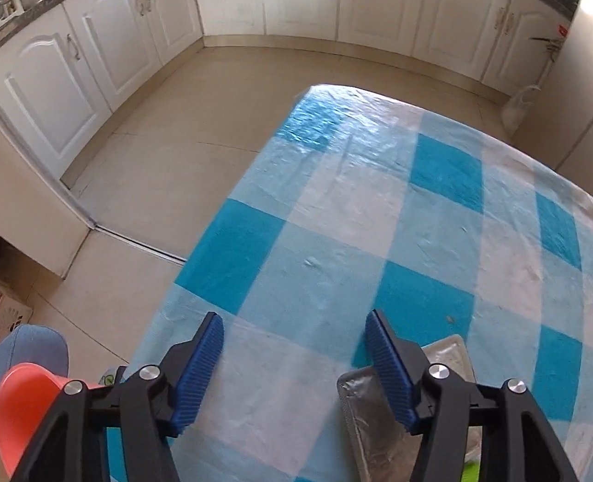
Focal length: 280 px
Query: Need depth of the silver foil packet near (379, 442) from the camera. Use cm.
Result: ~9.1 cm
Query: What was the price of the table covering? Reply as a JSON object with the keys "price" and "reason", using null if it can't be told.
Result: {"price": null, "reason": "The photo doesn't show what the table covering cost."}
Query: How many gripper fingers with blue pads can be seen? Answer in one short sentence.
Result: There are two gripper fingers with blue pads.
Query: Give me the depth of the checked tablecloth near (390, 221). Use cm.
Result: ~15.1 cm
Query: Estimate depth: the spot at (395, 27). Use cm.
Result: ~103.9 cm
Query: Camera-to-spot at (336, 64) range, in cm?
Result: ~124.9 cm
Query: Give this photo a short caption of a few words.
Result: Gripper above a checked kitchen table
